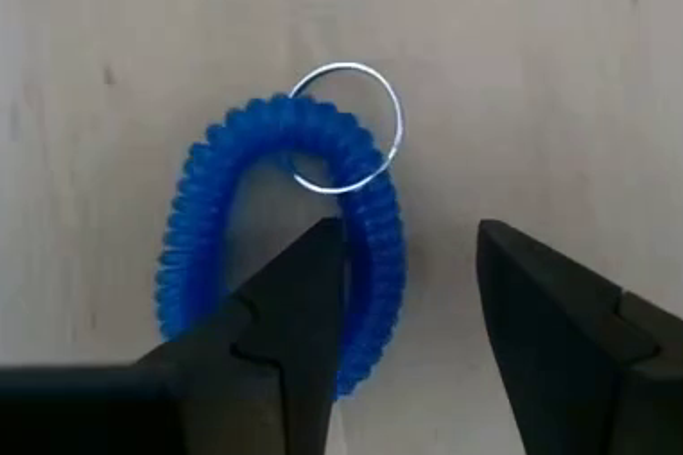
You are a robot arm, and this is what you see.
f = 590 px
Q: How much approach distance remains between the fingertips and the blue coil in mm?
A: 5 mm
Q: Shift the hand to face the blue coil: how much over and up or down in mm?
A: Left by 23 mm and up by 22 mm
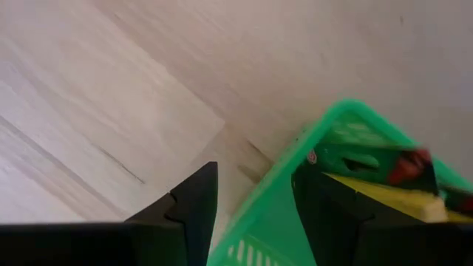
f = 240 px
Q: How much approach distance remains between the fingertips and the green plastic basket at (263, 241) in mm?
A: 31 mm
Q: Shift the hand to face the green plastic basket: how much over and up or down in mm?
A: Right by 9 mm and down by 72 mm
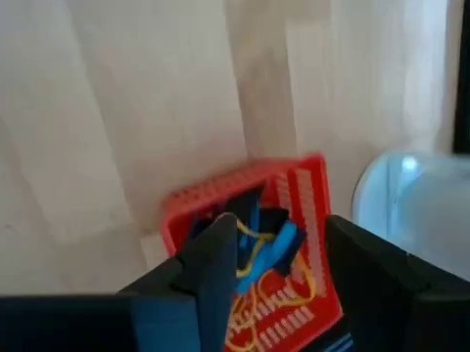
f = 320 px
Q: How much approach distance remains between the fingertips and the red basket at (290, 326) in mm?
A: 108 mm
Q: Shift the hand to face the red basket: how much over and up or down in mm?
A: Right by 19 mm and down by 155 mm
